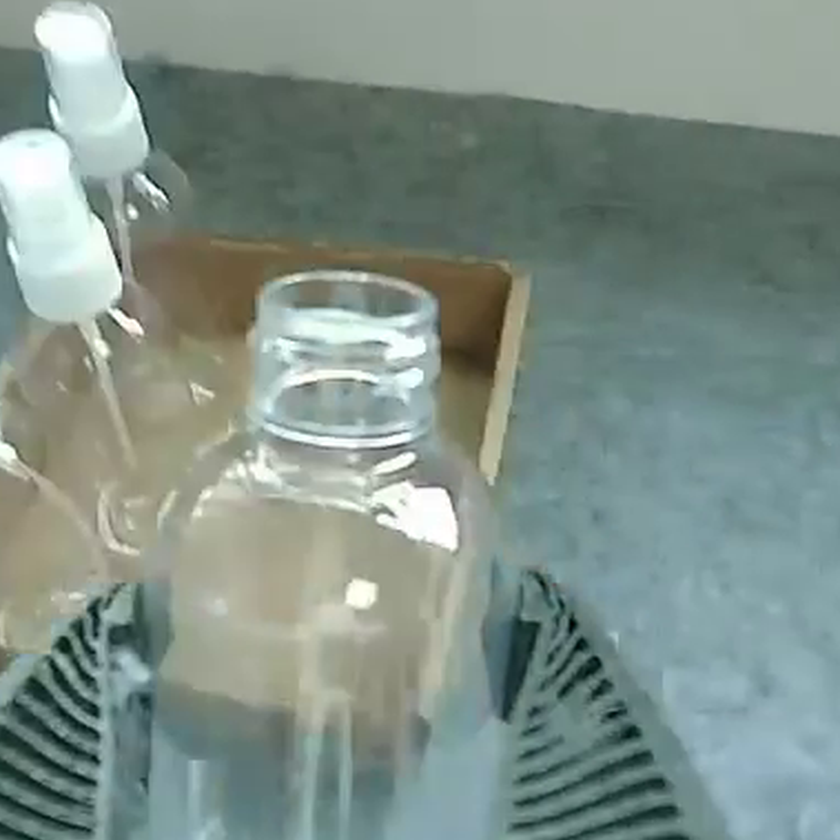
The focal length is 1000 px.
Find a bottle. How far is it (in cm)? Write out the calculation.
Pixel: (326, 621)
Edges: (141, 602), (511, 608)
Apparent span = sqrt((511 - 141)^2 + (608 - 602)^2) = 370 px
Actual span ≈ 4.8 cm
Depth = focal length * actual span / apparent span = 1000 * 4.8 / 370 = 13.0 cm
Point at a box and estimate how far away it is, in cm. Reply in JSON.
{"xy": [479, 293], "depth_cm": 33.0}
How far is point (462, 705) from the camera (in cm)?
12.7
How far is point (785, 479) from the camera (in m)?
0.315
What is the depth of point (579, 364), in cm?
35.0
